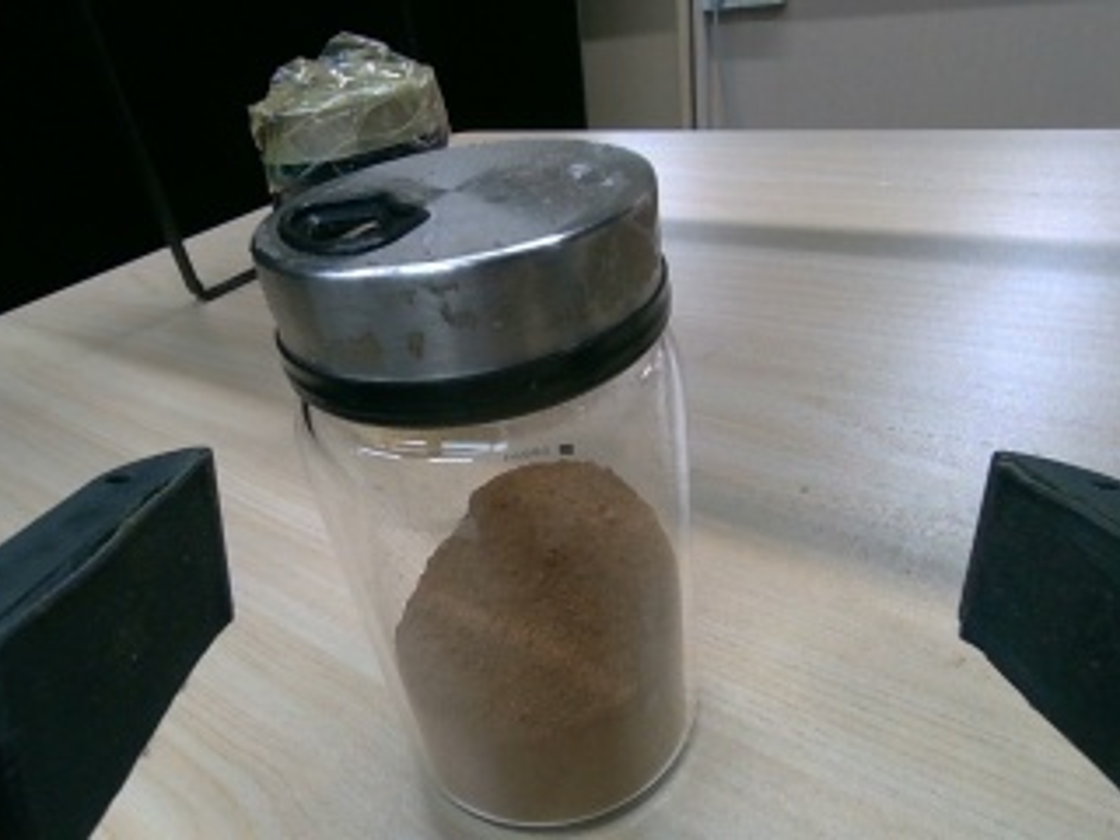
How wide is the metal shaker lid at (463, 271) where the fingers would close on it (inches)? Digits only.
1.8
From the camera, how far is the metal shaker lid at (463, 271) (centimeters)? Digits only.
8.2
